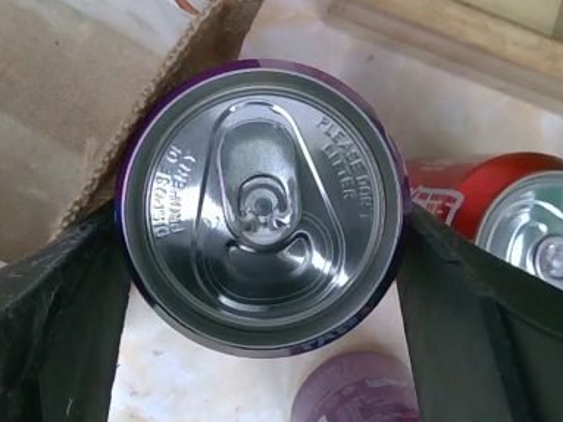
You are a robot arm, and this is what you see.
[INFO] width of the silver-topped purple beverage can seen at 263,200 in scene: 6 cm
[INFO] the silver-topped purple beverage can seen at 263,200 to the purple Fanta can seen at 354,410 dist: 14 cm
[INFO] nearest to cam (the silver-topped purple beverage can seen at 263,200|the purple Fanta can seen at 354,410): The silver-topped purple beverage can
